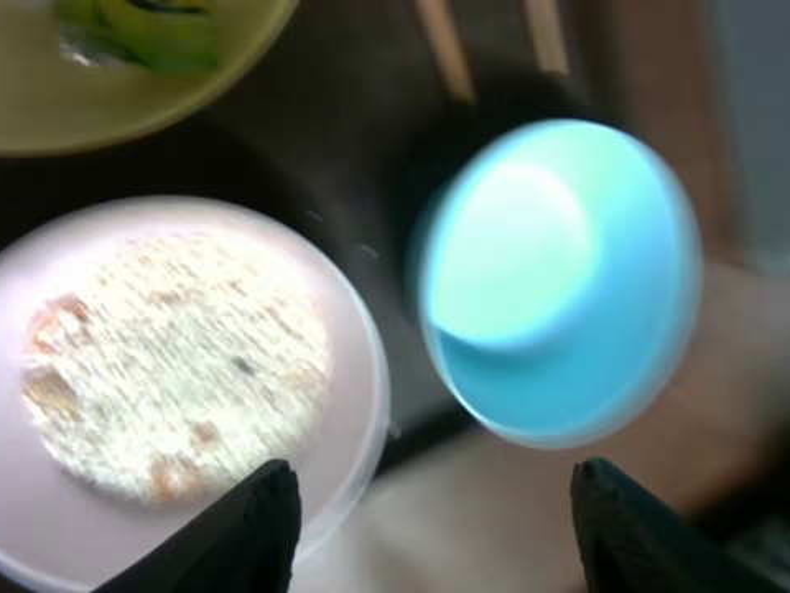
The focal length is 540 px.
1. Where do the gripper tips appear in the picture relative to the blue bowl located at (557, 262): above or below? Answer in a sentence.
The gripper tips appear below the blue bowl located at (557, 262) in the picture.
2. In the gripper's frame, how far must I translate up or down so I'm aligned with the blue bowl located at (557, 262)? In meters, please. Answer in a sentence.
Go 0.022 metres down.
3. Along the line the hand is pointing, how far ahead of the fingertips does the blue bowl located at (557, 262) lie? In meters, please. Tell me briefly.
Looks like 0.158 metres.
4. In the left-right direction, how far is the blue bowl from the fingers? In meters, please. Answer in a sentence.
It comes to 0.058 metres right.
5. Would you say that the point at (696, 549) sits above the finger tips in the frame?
No.
